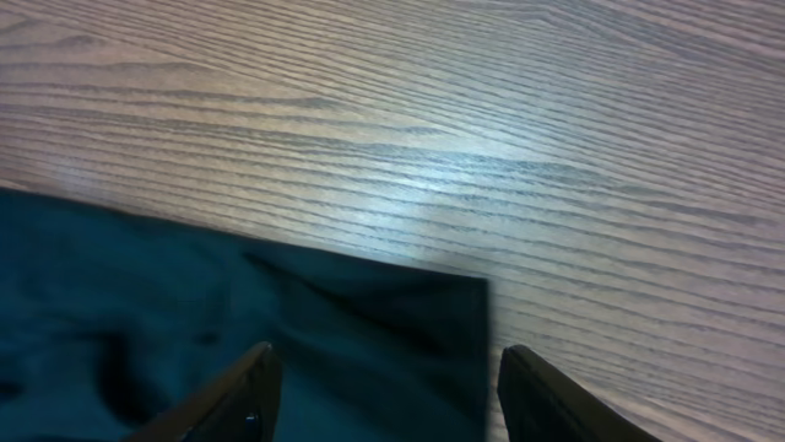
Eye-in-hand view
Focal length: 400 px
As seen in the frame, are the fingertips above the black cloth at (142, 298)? no
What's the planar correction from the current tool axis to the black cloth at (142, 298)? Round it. left by 17 cm, down by 10 cm
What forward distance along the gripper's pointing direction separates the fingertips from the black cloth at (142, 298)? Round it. 16 cm
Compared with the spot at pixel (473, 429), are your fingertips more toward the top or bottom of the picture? top
